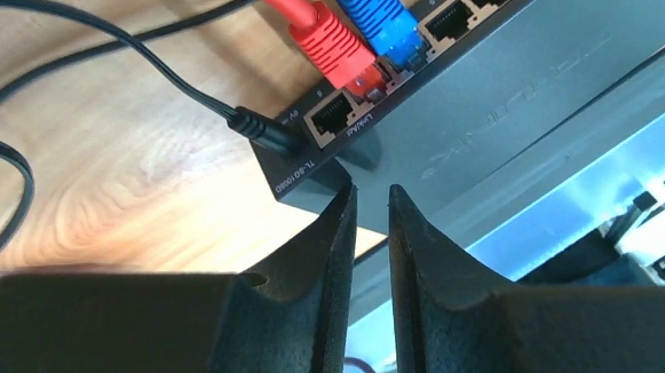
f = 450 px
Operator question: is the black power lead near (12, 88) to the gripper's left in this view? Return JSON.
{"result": true}

